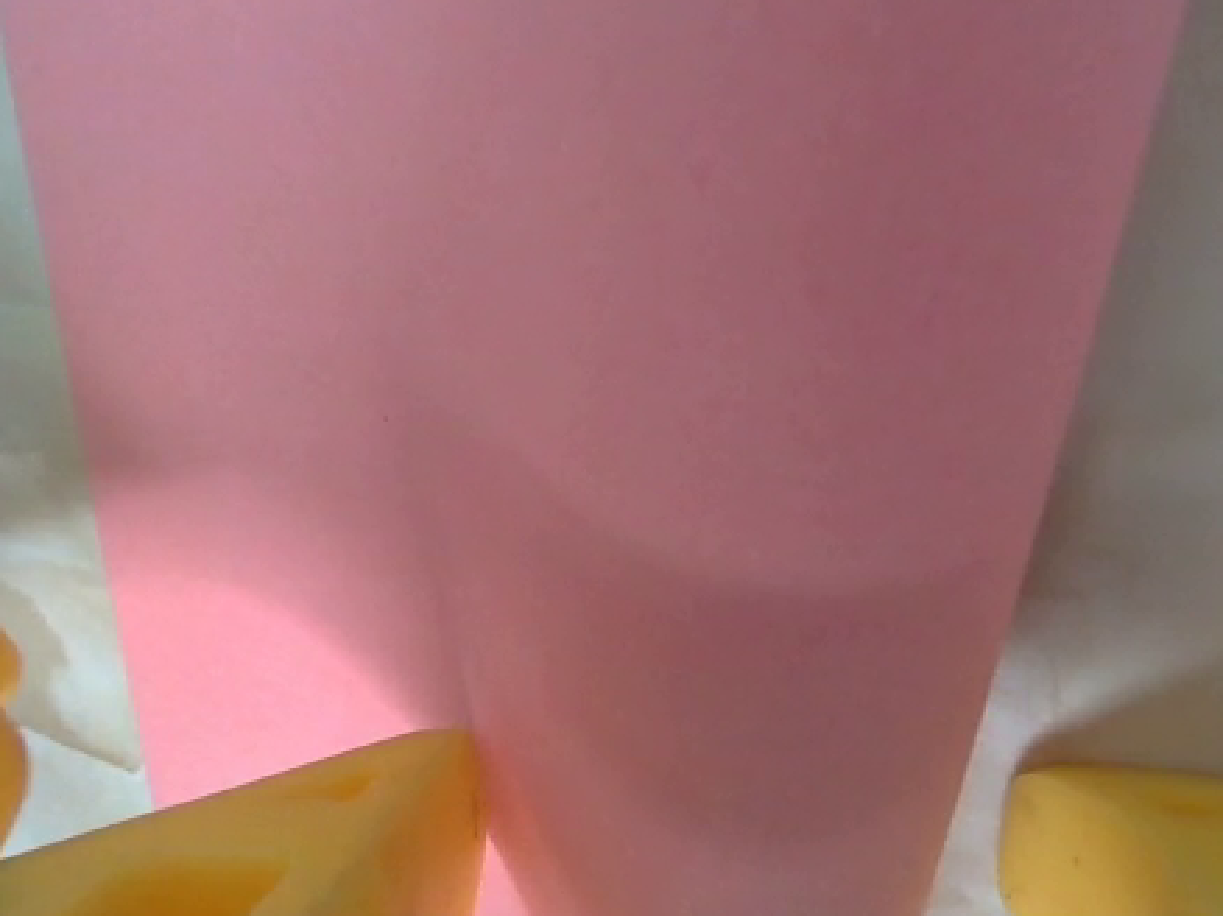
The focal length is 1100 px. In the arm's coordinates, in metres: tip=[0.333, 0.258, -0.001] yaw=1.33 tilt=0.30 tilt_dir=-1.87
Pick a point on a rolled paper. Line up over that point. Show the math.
Rolled paper: pixel (626, 244)
Where the gripper would land: (773, 781)
Error right in the picture ≈ -0.006 m
Error up in the picture ≈ 0.050 m
Picture right, in the arm's axes = (cos(yaw), sin(yaw)) = (cos(1.33), sin(1.33)) = (0.238, 0.971)
Picture up, in the arm's axes = (-sin(yaw), cos(yaw)) = (-0.971, 0.238)
Move = error right × picture right + error up × picture up = -0.006 × (0.238, 0.971) + 0.050 × (-0.971, 0.238) = (-0.050, 0.006) m
Target = tip + move = (0.333, 0.258) + (-0.050, 0.006) = (0.283, 0.264) m
Length of the move = √((-0.050)² + 0.006²) = 0.050 m
Lined up before moving (within 0.02 m)? 0.050 ≥ 0.02, so no
